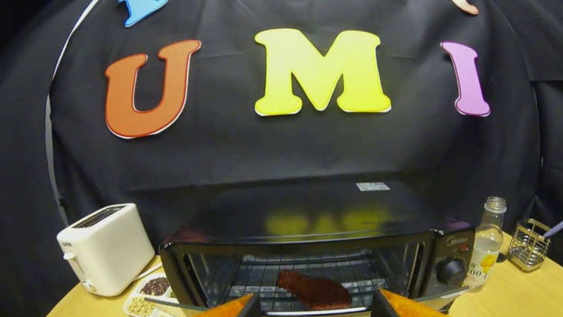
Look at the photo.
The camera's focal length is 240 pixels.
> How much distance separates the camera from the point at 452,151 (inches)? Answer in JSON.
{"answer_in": 19.8}
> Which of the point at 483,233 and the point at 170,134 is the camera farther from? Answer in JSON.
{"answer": "point at 170,134"}
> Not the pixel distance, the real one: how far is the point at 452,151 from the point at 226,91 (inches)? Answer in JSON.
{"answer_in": 23.2}
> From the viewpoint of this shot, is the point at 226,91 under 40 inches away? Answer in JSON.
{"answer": true}
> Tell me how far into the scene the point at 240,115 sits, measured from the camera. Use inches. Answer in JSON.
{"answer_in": 20.5}
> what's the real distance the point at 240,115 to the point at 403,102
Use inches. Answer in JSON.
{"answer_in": 15.3}
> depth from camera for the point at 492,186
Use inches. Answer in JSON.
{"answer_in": 19.8}
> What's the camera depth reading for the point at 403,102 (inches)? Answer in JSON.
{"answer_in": 20.3}
